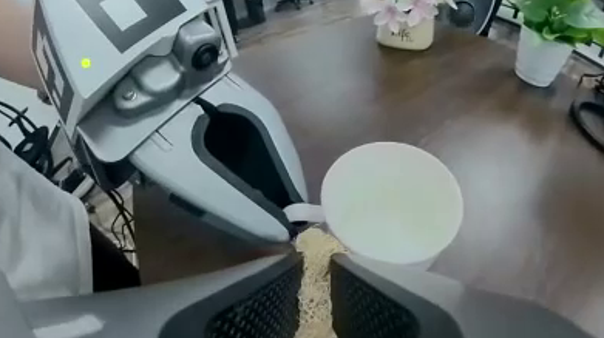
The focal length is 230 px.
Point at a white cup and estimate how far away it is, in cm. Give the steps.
Position in the image: (393, 201)
Edge pixels: (330, 171), (454, 236)
Size in the image = √((454 - 330)² + (236 - 171)²) = 140 px
Actual size ≈ 7.9 cm
Distance = focal length × actual size / size in the image = 230 × 7.9 / 140 = 13.0 cm
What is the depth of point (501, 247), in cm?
17.6
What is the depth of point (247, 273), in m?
0.082
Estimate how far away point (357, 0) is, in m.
3.712
